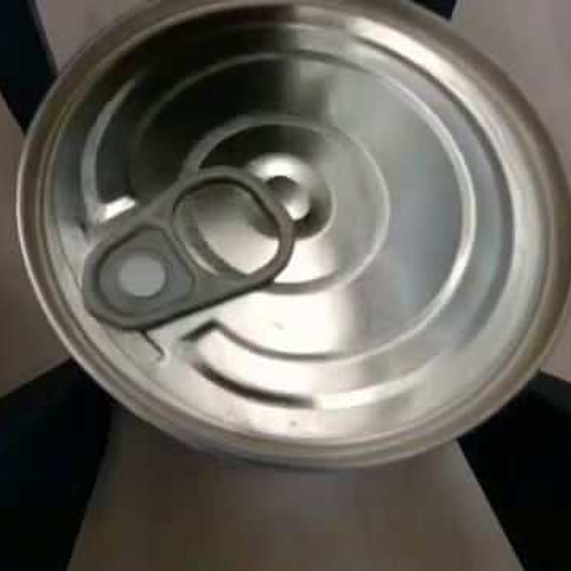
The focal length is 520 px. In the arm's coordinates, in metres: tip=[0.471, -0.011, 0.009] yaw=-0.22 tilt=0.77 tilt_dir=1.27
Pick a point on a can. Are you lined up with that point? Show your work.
Can: pixel (338, 365)
Spot straight below the gripper: (270, 373)
Error right in the picture ≈ 0.005 m
Error up in the picture ≈ -0.007 m
Picture right, in the arm's axes = (cos(yaw), sin(yaw)) = (cos(-0.22), sin(-0.22)) = (0.976, -0.218)
Picture up, in the arm's axes = (-sin(yaw), cos(yaw)) = (0.218, 0.976)
Move = error right * picture right + error up * picture up = 0.005 * (0.976, -0.218) + (-0.007) * (0.218, 0.976) = (0.003, -0.008) m
Target = tip + move = (0.471, -0.011) + (0.003, -0.008) = (0.474, -0.019) m
Length of the move = sqrt(0.003^2 + (-0.008)^2) = 0.009 m
Lined up (within 0.02 m)? 0.009 < 0.02, so yes
